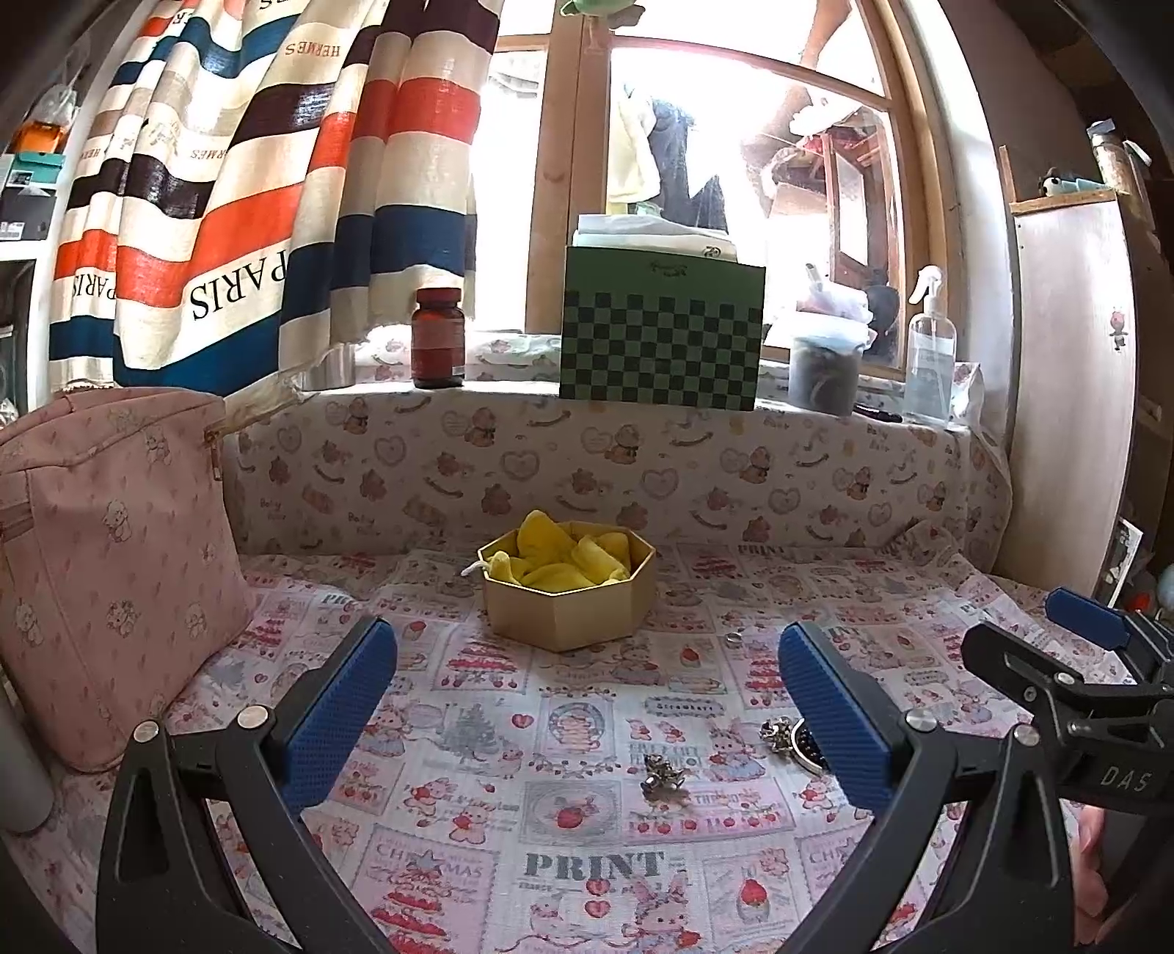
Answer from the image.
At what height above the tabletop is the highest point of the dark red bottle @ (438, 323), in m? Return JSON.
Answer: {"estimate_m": 0.242}
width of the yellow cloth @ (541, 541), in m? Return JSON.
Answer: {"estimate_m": 0.047}
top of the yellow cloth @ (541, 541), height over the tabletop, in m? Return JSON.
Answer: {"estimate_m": 0.051}
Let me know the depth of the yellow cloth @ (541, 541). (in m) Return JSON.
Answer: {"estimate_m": 0.359}
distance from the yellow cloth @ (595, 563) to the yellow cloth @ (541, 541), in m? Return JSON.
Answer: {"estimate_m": 0.054}
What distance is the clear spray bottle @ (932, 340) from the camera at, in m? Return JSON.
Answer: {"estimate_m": 0.425}
